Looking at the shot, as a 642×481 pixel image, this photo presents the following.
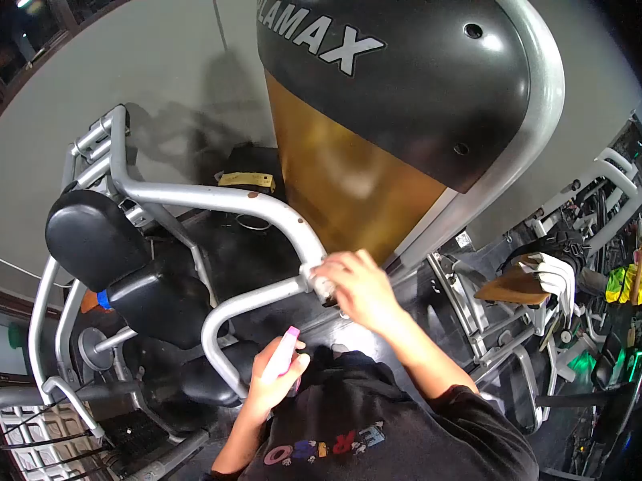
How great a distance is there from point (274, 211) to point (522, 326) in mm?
1944

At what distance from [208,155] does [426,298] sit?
1591 millimetres

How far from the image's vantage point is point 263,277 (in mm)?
1587

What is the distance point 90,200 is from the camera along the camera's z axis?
393 millimetres

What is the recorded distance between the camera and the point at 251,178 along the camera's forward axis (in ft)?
3.660

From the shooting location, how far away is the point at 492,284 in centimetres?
75.7

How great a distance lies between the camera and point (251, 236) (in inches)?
62.23

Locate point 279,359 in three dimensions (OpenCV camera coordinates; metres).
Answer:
(-0.055, 0.162, 0.305)

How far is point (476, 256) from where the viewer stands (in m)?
1.616

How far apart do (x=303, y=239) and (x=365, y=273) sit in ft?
0.465

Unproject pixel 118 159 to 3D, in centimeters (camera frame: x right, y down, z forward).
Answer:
(-53.4, -22.9, 46.9)

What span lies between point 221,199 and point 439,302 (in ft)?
4.918

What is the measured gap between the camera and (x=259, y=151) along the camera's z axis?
128.2cm

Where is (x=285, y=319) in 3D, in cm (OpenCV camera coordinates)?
(-19.8, 44.7, 134.1)

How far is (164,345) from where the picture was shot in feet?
4.116

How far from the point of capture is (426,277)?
59.08 inches
